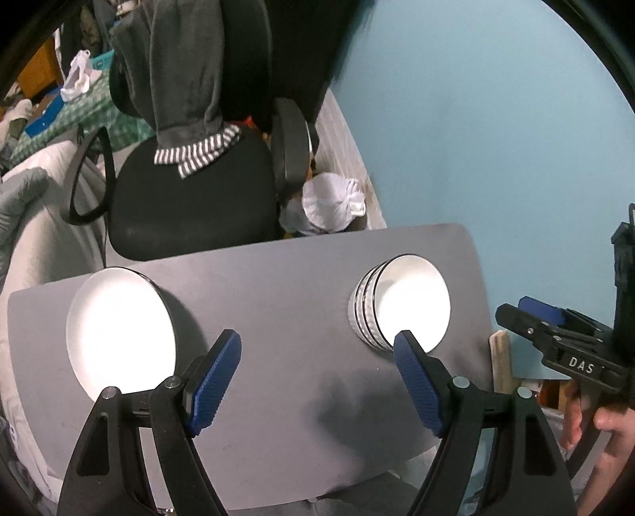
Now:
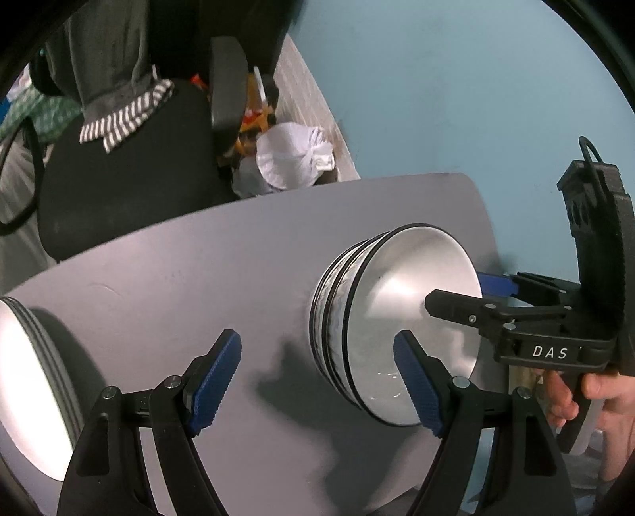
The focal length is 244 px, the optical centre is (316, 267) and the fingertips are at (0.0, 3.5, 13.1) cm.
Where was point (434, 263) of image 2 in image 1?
[423, 286]
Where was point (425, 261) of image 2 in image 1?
[418, 281]
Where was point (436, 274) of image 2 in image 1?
[424, 295]
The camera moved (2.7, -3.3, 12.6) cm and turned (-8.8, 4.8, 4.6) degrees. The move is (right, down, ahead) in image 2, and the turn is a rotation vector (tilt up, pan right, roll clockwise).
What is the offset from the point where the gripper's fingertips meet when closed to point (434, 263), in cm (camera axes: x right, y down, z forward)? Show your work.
In image 1: (423, 286)
Lens distortion: too large to triangulate
Estimated depth ≈ 13.8 cm
Right of the camera ≈ 7.3 cm
Down from the camera ≈ -0.2 cm
From the fingertips = (right, down, depth) - fingertips = (7.3, -0.2, 13.8) - (0.0, 3.5, 13.1) = (7.3, -3.7, 0.7) cm
Between the fingers? no
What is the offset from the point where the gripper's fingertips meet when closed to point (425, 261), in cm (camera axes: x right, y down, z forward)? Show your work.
In image 1: (418, 281)
Lens distortion: too large to triangulate
Estimated depth ≈ 14.1 cm
Right of the camera ≈ 6.7 cm
Down from the camera ≈ -0.4 cm
From the fingertips = (right, down, depth) - fingertips = (6.7, -0.4, 14.1) - (0.0, 3.5, 13.1) = (6.7, -3.9, 1.0) cm
Between the fingers? no
